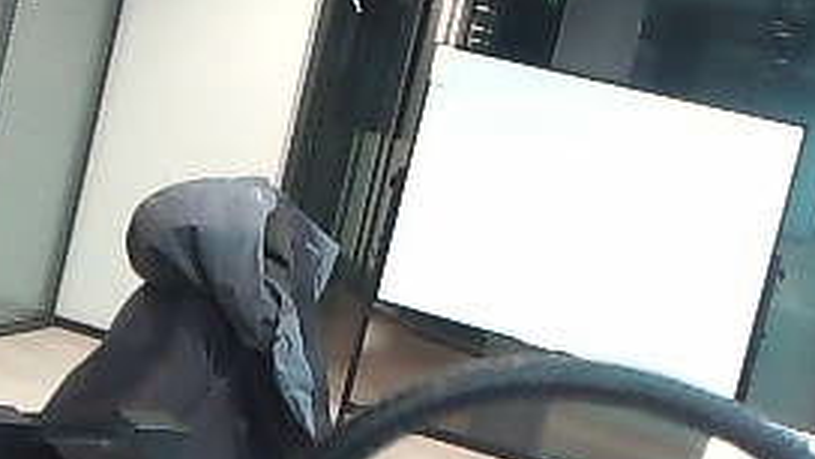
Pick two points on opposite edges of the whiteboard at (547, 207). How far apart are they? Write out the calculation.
True size ≈ 79.7 cm
Edges: (410, 173), (767, 263)
Apparent size = √((767 − 410)² + (263 − 173)²) = 368 px
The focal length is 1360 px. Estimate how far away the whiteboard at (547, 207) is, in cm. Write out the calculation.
Depth = focal length × true size ÷ apparent size = 1360 × 79.7 ÷ 368 = 294.5 cm
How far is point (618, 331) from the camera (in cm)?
295.3
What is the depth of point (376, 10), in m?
5.068
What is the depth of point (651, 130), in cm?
298.5
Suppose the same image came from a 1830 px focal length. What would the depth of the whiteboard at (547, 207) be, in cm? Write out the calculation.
Depth = focal length × true size ÷ apparent size = 1830 × 79.7 ÷ 368 = 396.3 cm
